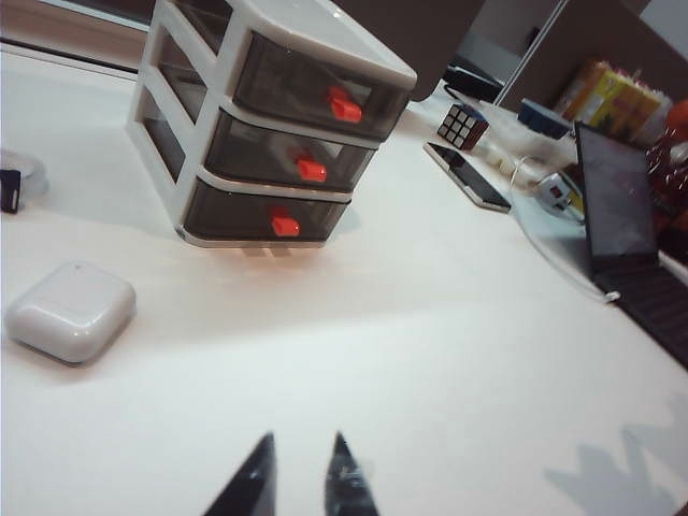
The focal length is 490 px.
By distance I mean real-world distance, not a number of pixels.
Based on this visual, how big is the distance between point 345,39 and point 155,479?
0.907 ft

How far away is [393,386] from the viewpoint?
0.33m

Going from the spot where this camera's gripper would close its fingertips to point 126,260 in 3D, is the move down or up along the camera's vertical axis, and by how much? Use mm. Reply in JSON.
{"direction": "up", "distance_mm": 37}

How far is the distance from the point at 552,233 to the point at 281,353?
1.886ft

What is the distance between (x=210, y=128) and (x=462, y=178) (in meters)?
0.49

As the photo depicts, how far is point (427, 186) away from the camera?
2.169 ft

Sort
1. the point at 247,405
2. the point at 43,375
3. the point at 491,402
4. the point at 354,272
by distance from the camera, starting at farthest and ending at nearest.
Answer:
1. the point at 354,272
2. the point at 491,402
3. the point at 247,405
4. the point at 43,375

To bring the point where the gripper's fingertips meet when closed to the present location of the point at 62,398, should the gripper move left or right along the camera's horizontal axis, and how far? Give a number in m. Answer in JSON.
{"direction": "left", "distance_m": 0.120}

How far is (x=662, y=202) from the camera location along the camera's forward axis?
2.942 ft

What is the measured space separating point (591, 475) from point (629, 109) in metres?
0.82

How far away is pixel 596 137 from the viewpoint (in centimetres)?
70.8

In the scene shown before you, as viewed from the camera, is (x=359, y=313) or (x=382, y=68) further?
(x=359, y=313)

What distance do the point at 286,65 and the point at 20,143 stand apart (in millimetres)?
207

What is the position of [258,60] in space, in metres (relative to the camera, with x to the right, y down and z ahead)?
(-0.053, -0.111, 0.275)

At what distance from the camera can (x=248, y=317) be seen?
31.2 cm

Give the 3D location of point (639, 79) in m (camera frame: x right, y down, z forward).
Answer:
(0.640, -0.404, 1.097)

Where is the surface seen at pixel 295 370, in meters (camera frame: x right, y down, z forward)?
(-0.035, 0.067, 0.296)

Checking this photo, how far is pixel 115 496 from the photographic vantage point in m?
0.20

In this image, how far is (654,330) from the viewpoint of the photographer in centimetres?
60.3

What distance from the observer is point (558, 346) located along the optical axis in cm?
47.8

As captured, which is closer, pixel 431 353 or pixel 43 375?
pixel 43 375

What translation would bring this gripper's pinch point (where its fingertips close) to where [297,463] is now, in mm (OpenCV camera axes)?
(-19, 66, 154)

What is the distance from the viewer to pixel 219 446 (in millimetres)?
236

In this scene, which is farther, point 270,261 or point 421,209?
point 421,209

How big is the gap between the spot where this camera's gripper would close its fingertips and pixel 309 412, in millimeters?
189

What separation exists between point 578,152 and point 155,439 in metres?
0.65

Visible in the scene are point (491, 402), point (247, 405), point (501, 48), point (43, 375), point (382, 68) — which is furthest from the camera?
point (501, 48)
